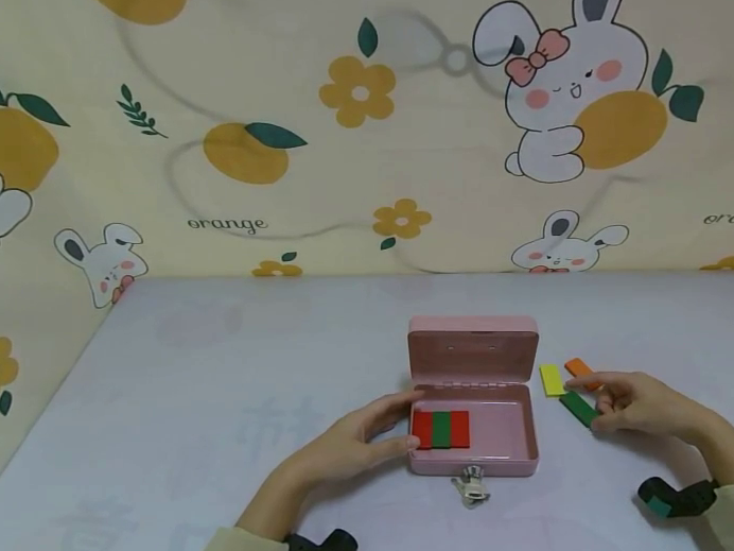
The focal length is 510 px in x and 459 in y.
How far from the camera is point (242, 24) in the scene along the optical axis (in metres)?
0.43

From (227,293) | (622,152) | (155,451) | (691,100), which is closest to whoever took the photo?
(691,100)

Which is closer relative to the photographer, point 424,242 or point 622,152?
point 622,152

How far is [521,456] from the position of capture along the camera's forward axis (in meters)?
0.49

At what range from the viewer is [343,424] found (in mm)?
472

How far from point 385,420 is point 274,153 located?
1.066 feet

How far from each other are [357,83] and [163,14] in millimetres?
163

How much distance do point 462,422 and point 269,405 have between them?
0.706 feet

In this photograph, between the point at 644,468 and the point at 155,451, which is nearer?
the point at 644,468

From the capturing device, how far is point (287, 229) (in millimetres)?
652

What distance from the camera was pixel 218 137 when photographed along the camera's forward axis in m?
0.53

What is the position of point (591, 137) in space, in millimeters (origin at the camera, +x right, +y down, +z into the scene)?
(221, -151, 484)

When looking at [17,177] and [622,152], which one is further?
[17,177]

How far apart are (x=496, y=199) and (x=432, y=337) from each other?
0.655ft

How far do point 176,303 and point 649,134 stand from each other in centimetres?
61.7

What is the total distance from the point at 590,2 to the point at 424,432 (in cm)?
45.1

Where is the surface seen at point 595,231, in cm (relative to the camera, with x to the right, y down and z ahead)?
(28.2, -6.1, 60.2)

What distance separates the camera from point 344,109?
0.48m

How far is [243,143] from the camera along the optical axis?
1.755ft

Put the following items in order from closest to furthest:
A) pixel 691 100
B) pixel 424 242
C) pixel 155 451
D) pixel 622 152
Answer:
pixel 691 100
pixel 622 152
pixel 155 451
pixel 424 242

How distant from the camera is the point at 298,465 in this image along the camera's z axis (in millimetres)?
437

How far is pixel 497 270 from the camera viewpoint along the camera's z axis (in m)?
0.69

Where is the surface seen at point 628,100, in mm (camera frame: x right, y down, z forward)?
(240, -178, 448)
